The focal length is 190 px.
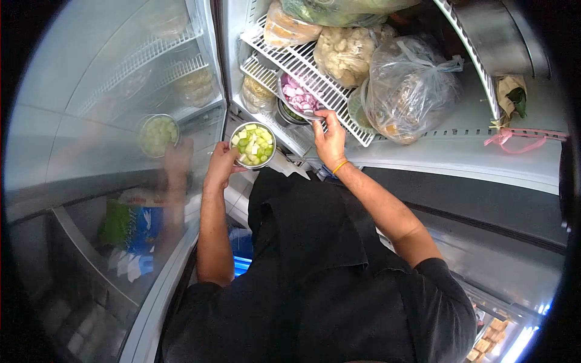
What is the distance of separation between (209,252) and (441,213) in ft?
2.184

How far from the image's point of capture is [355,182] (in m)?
0.413

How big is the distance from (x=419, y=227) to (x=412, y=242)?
0.042 m

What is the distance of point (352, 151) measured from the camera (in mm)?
517

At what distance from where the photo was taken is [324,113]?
0.410m

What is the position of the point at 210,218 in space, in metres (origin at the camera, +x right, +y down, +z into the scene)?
(-0.179, 0.079, 0.387)

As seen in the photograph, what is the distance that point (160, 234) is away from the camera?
0.727 meters

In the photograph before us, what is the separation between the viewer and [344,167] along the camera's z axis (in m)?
0.428

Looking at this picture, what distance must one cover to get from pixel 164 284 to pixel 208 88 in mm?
720

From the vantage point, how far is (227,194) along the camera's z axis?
134.8 cm

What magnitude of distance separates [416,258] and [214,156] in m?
0.499

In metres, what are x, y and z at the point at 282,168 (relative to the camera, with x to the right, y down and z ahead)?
(-0.048, -0.111, 1.342)

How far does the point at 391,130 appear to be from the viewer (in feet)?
1.009

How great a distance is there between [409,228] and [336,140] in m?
0.260

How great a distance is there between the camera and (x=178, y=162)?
1.018 m

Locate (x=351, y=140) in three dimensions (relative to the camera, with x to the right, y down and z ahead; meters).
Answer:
(0.180, -0.126, 0.514)

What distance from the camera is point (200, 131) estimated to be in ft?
3.578
